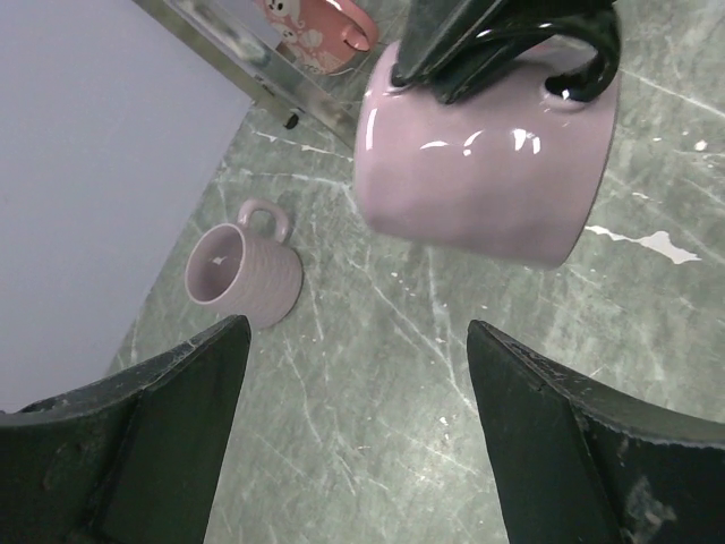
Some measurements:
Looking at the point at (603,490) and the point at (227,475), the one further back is the point at (227,475).
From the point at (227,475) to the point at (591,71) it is 49cm.
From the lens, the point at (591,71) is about 13cm away.
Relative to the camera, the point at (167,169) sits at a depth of 62cm.
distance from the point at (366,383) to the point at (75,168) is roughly 44cm
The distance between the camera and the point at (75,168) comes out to 54cm.
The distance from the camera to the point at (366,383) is 42cm.
